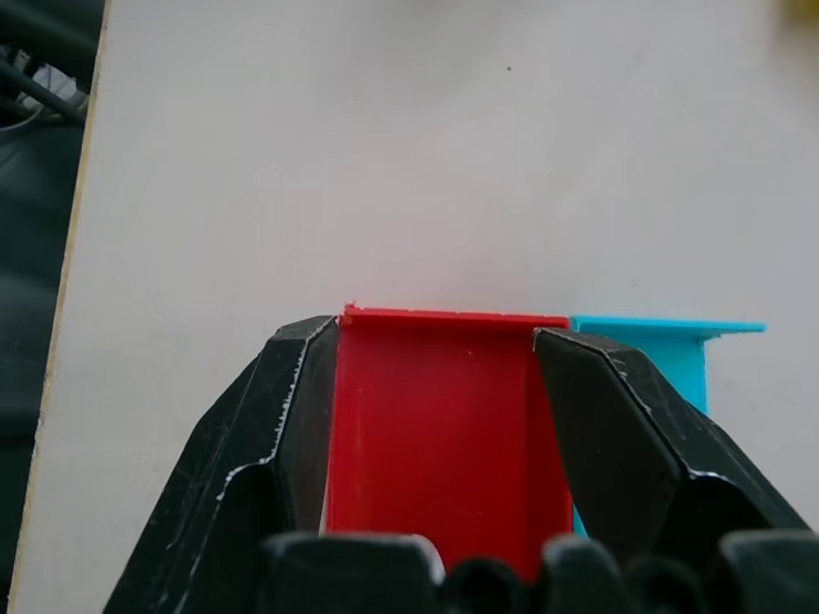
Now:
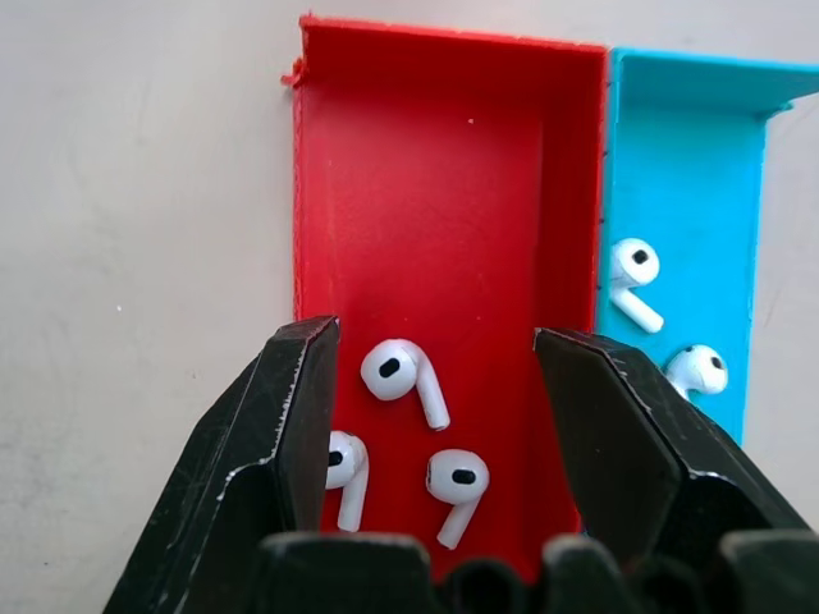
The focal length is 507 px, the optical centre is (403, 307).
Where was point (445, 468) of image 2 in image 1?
out of view
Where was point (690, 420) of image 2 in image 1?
on the gripper
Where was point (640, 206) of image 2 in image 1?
hidden
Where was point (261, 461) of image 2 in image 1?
on the gripper
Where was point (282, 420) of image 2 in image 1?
on the gripper
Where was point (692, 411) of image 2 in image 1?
on the gripper
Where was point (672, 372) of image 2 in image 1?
hidden
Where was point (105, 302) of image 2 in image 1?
hidden
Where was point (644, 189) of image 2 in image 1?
hidden
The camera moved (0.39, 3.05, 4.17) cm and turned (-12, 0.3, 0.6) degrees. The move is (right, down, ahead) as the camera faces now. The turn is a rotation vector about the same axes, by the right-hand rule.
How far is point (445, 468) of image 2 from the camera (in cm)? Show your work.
Match in image 1: out of view, so can't triangulate
Depth ≈ 14.5 cm
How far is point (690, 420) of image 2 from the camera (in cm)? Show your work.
Match in image 1: it moves with the camera, so can't triangulate
Depth ≈ 6.6 cm
